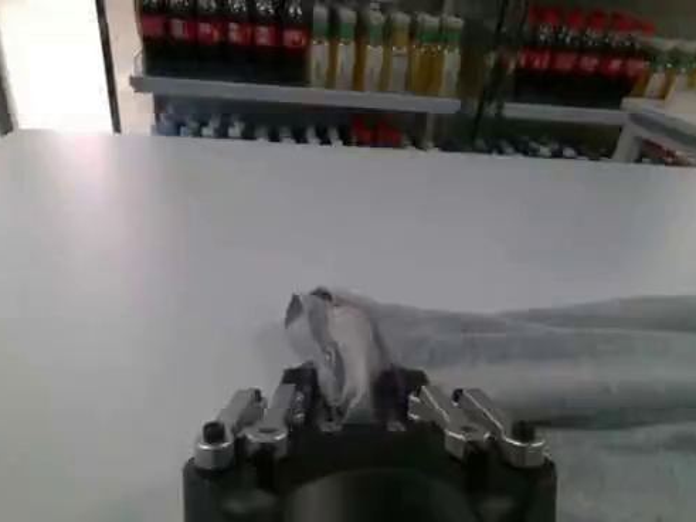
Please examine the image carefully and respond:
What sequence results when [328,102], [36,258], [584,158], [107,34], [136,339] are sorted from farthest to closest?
[584,158] > [328,102] > [107,34] > [36,258] > [136,339]

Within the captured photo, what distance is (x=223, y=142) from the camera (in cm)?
55.2

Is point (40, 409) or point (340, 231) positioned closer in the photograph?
point (40, 409)

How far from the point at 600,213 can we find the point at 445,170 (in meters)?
0.165

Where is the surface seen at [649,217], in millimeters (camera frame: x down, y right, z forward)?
(-44, 306, 487)

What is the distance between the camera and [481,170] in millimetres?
558

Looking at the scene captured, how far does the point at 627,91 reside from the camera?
1425 millimetres

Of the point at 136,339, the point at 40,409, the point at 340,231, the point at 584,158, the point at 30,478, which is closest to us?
the point at 30,478

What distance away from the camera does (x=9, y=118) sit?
1.748 m

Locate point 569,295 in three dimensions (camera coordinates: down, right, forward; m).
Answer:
(0.025, 0.156, 0.336)

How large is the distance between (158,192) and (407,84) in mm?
1057

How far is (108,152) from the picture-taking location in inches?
19.04

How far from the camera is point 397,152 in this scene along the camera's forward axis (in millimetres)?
590

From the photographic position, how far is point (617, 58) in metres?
1.362

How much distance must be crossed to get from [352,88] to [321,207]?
97.9cm

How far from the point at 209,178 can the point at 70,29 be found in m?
1.672

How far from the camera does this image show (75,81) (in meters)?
1.739

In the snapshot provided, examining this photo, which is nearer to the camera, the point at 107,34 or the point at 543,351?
the point at 543,351

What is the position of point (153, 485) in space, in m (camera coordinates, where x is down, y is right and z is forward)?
(0.086, -0.075, 0.174)

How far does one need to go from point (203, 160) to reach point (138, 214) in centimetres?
14.0

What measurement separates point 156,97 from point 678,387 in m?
1.627

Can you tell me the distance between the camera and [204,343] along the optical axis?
24.6cm

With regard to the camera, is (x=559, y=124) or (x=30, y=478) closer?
(x=30, y=478)
